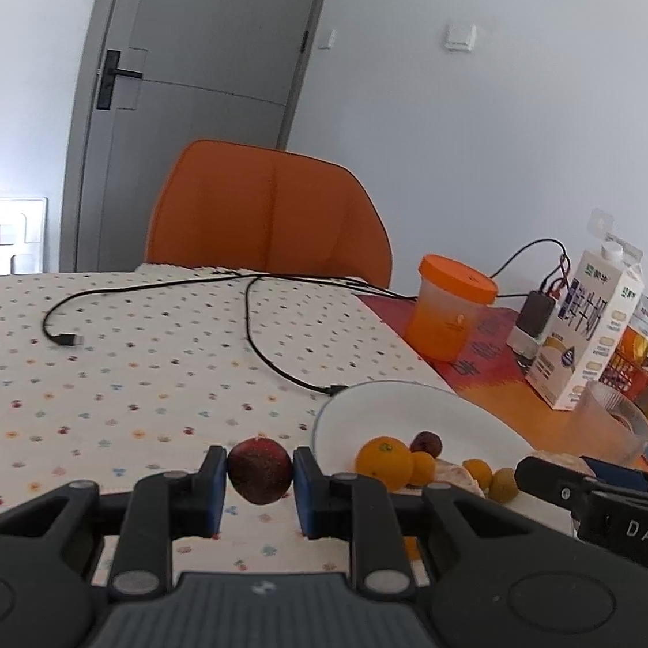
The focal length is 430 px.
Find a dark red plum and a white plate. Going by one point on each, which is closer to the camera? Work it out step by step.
Dark red plum: at (259, 470), depth ≈ 13.9 cm
White plate: at (383, 403), depth ≈ 33.0 cm
Depths: 13.9 < 33.0
Closer to the camera: dark red plum
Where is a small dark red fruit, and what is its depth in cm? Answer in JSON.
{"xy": [426, 443], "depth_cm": 30.2}
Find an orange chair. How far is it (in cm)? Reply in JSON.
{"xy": [268, 213], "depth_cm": 77.4}
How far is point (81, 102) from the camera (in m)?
1.264
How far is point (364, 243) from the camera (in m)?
0.803
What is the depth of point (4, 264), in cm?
144.9
